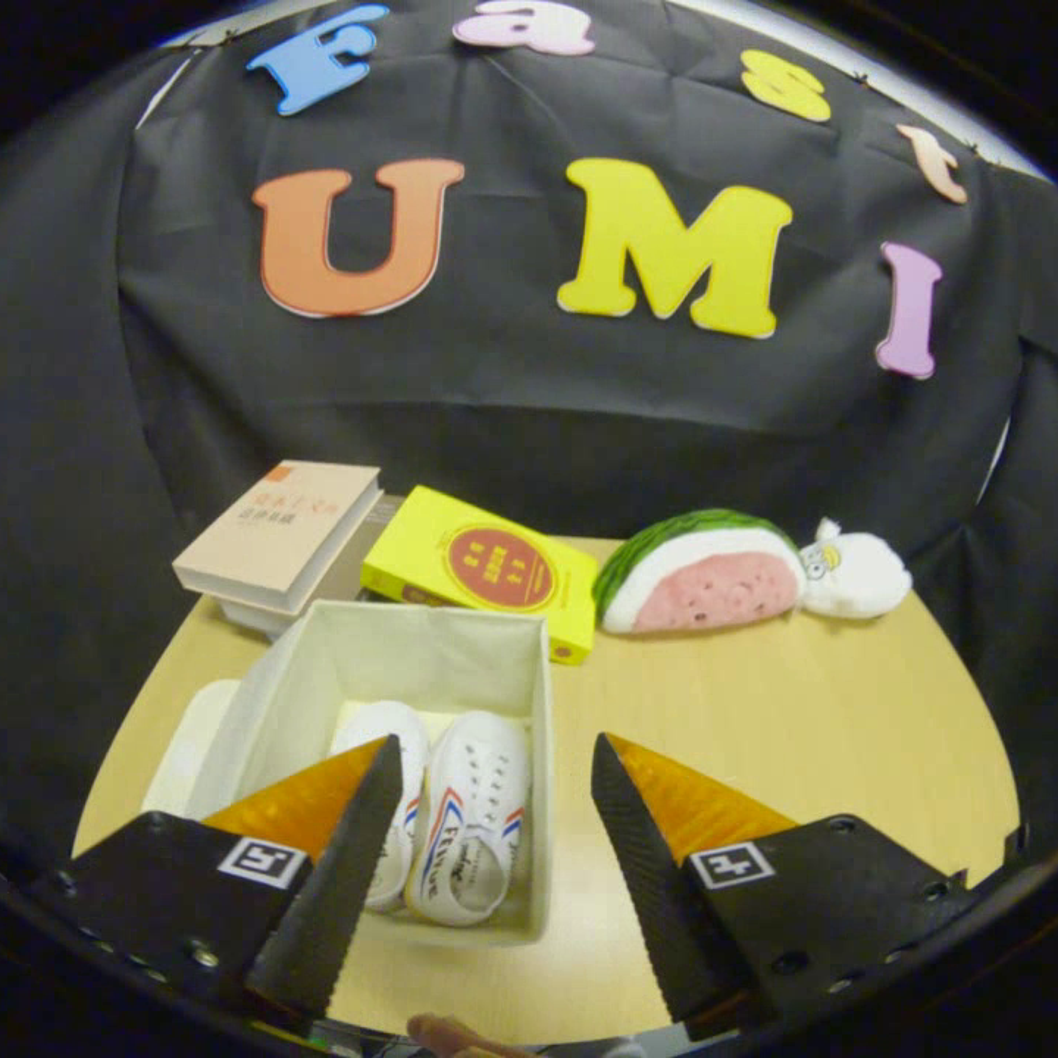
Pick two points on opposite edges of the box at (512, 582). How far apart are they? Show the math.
Physical size ≈ 25.0 cm
Opposite edges: (382, 533), (594, 613)
Size in the image = sqrt((594 - 382)^2 + (613 - 533)^2) = 227 px
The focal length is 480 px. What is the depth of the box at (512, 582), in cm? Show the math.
Distance from the camera = focal length * physical size / size in the image = 480 * 25.0 / 227 = 52.9 cm
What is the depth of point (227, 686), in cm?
41.5
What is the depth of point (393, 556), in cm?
45.5
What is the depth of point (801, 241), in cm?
46.5
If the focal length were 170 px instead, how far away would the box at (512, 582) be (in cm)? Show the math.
Distance from the camera = focal length * physical size / size in the image = 170 * 25.0 / 227 = 18.7 cm
